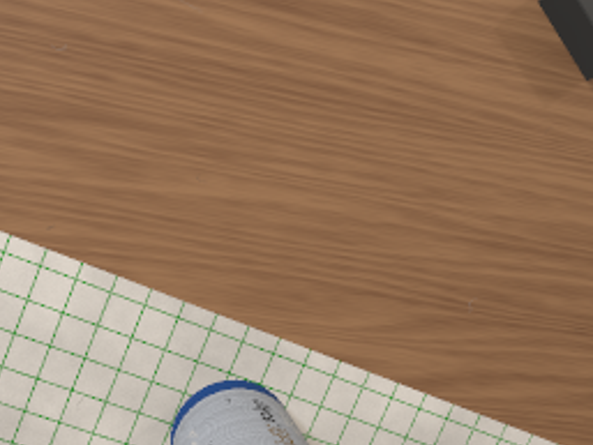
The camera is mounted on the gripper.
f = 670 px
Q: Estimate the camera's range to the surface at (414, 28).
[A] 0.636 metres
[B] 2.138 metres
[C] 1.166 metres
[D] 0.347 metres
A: [D]
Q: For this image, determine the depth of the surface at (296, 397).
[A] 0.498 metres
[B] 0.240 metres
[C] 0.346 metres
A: [C]
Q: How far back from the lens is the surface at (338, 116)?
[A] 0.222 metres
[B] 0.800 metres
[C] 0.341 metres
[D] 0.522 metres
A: [C]
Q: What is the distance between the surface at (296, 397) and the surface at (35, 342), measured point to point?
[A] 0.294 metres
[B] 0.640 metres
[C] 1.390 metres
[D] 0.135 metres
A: [D]
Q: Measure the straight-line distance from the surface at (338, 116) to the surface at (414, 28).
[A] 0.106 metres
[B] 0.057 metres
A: [B]
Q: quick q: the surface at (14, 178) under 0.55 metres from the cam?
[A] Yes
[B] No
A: [A]
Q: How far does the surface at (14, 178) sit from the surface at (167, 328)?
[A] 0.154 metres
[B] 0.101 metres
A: [B]
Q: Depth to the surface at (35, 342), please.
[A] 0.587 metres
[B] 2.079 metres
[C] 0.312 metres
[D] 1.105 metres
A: [C]
